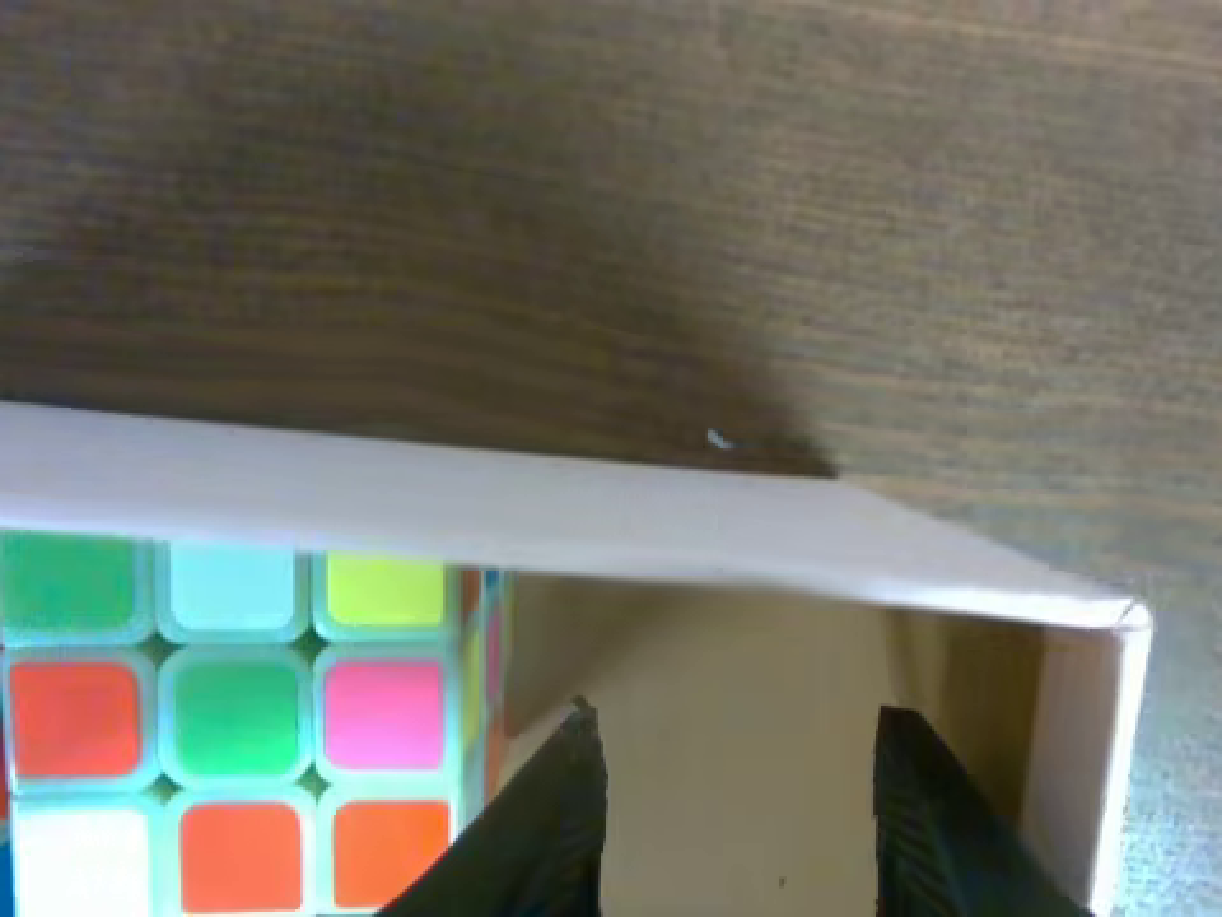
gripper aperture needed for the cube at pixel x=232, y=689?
about 1.8 centimeters
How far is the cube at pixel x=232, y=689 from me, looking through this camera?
about 10.4 centimeters
